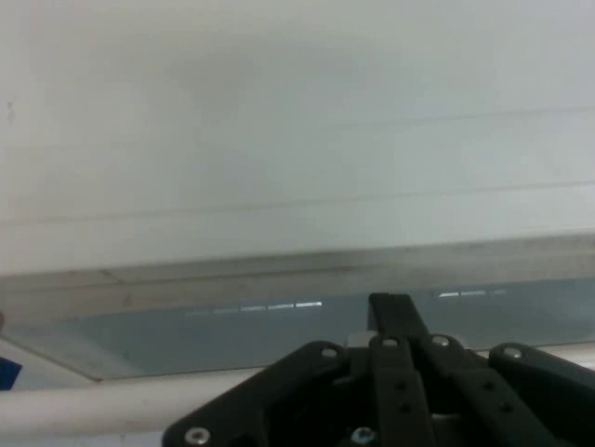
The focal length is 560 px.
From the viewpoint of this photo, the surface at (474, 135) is 9.2 inches away.
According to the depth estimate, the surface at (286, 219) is 8.7 inches from the camera.
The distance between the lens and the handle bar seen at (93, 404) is 8.1 inches.
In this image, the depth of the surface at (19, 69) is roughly 10.0 inches.
